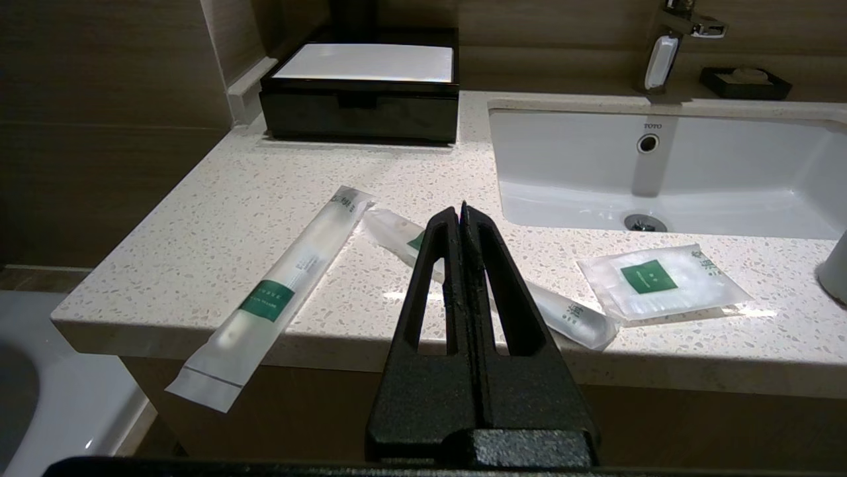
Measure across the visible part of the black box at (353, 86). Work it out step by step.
True span: about 21.0 cm
Opposite edges: (261, 86), (458, 86)
Span in pixels = 458 - 261 = 197 px
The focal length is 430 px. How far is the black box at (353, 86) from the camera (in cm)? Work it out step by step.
Distance = focal length * true span / span in pixels = 430 * 21.0 / 197 = 45.8 cm
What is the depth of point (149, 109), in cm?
51.3
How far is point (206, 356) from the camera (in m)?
0.254
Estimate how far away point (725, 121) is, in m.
0.596
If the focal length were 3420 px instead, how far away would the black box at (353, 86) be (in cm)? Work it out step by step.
Distance = focal length * true span / span in pixels = 3420 * 21.0 / 197 = 364.6 cm
